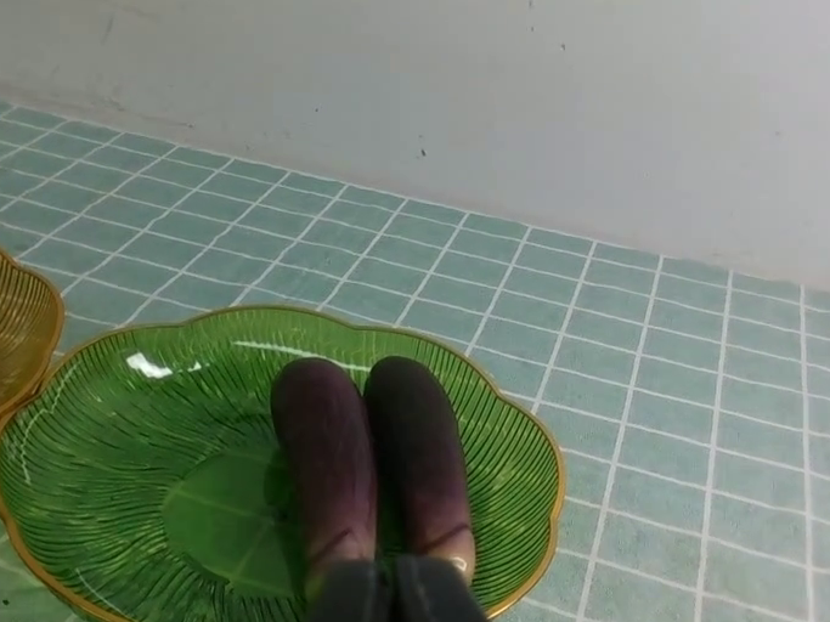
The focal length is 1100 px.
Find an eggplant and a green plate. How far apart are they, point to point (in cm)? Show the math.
Eggplant: at (317, 406), depth ≈ 51.7 cm
Green plate: at (140, 488), depth ≈ 52.0 cm
Difference in the image plane ≈ 9.3 cm
Depth difference = 52.0 - 51.7 = 0.3 cm
Straight-line distance = sqrt(difference in the image plane^2 + depth difference^2) = sqrt(9.3^2 + 0.3^2) = 9.3 cm
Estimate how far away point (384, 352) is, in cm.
58.3
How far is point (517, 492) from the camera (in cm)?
51.9
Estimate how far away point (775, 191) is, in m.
0.776
